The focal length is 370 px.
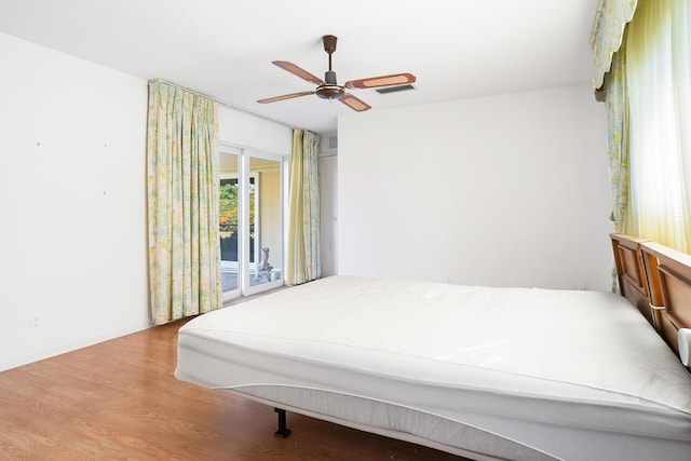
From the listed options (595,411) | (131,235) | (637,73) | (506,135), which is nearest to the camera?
(595,411)

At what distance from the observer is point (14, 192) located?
283 centimetres

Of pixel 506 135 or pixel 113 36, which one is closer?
pixel 113 36

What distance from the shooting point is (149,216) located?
12.3ft

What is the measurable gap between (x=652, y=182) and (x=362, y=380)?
2.02 m

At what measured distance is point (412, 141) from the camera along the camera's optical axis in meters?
4.79

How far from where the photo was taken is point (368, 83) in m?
2.72

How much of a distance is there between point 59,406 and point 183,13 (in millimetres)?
2641

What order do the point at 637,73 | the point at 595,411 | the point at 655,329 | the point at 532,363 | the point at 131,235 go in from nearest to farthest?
the point at 595,411, the point at 532,363, the point at 655,329, the point at 637,73, the point at 131,235

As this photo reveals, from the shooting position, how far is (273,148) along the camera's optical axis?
18.1 ft

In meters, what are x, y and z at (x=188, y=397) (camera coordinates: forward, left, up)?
(2.30, 0.98, -1.04)

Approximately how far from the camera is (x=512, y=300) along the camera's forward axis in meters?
2.19

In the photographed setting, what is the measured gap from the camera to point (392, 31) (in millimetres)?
2818

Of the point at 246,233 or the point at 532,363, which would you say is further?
the point at 246,233

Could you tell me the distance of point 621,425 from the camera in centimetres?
103

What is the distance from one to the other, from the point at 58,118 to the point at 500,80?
4.14 m

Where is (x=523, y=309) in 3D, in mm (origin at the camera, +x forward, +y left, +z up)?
(1991, -955, -424)

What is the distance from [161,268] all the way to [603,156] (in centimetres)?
478

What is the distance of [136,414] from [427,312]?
5.72 feet

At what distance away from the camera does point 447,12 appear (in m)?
2.56

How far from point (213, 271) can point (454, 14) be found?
3.50 meters

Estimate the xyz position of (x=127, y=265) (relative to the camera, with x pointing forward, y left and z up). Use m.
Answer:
(3.63, 2.13, -0.34)

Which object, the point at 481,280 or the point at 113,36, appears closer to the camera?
the point at 113,36
